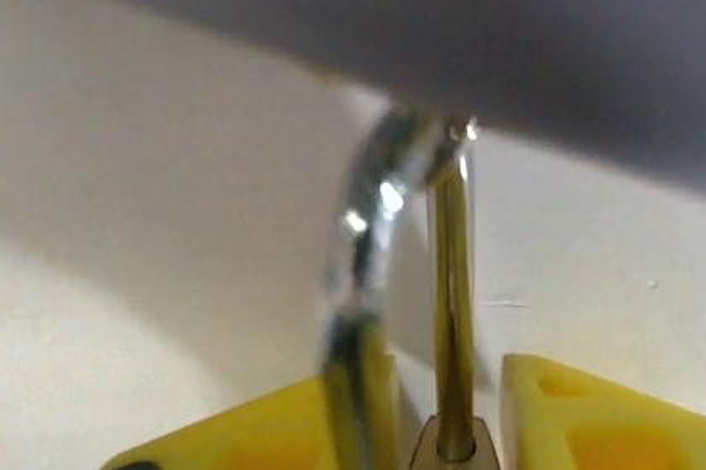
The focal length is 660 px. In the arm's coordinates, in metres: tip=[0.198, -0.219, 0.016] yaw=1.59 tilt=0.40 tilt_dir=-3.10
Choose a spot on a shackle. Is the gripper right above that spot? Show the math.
Shackle: pixel (357, 247)
Spot straight below the gripper: (449, 389)
Offset right in the image ≈ -0.013 m
Offset up in the image ≈ 0.019 m
Image right, in the arm's axes = (cos(yaw), sin(yaw)) = (cos(1.59), sin(1.59)) = (-0.019, 1.000)
Image up, in the arm's axes = (-sin(yaw), cos(yaw)) = (-1.000, -0.019)
Move = offset right * image right + offset up * image up = -0.013 * (-0.019, 1.000) + 0.019 * (-1.000, -0.019) = (-0.019, -0.013) m
Target = tip + move = (0.198, -0.219) + (-0.019, -0.013) = (0.179, -0.232) m
Length of the move = sqrt((-0.019)^2 + (-0.013)^2) = 0.023 m
Lined up (within 0.02 m)? 0.023 >= 0.02, so no
